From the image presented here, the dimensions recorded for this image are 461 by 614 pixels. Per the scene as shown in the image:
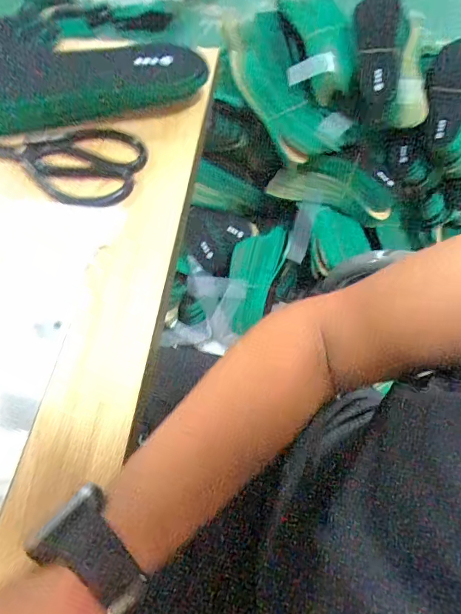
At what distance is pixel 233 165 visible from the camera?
88.4cm

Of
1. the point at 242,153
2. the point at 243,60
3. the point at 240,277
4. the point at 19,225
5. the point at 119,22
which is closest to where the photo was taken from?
the point at 19,225

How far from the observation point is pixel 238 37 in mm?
854

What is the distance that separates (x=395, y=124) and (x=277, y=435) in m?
0.710

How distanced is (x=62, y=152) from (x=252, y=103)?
508 mm

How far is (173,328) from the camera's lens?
979 mm

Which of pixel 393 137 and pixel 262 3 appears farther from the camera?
pixel 262 3

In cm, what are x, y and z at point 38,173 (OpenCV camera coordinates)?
(-18.1, -12.6, 40.9)

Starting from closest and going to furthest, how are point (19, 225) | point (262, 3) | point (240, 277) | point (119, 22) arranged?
1. point (19, 225)
2. point (240, 277)
3. point (119, 22)
4. point (262, 3)

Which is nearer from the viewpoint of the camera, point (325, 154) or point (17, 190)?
point (17, 190)

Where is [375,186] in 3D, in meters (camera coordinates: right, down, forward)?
(0.285, -0.238, 0.847)

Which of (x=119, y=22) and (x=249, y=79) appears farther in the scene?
(x=119, y=22)

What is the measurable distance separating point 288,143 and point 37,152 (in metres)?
0.541

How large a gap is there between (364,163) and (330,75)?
6.79 inches

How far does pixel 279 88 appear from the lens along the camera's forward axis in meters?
0.789

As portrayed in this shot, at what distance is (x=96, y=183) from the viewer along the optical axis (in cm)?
40.7

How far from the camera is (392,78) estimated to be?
728 millimetres

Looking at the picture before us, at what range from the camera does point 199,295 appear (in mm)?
962

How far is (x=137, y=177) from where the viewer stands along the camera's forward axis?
1.344 feet

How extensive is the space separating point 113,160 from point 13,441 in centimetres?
26.4

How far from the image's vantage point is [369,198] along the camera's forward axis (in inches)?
34.04

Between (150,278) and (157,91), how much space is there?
0.223 m

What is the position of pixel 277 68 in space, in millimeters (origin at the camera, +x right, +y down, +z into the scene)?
(87, -441, 794)
